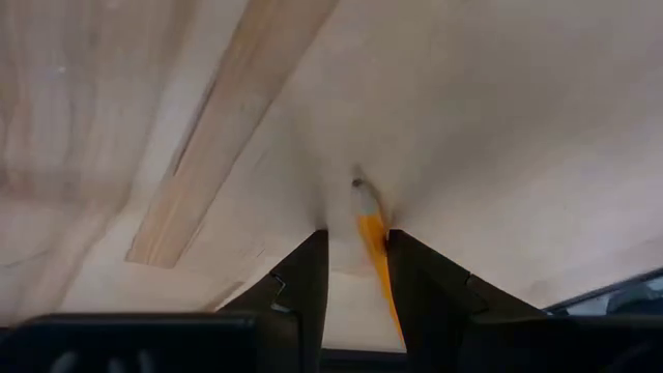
Compared with the thin yellow-orange wooden pencil seen at (372, 244), is the spot at pixel (513, 65) farther from the camera? Write 1 for yes and 0 for no.
0

Is the spot at pixel (240, 241) out past 50 mm from the camera? Write 1 for yes and 0 for no.
1

How far is it from the spot at pixel (448, 76) over to the thin yellow-orange wooden pencil seen at (372, 244) (millimeters)?
Around 65 mm.

how far away is the spot at pixel (572, 32) from the spot at pixel (350, 184)
Give it in millimeters.
My estimate is 59 mm.

what is distance of the spot at pixel (350, 184) to the camera
Give it in millimeters.
The spot at pixel (350, 184) sits about 95 mm away.

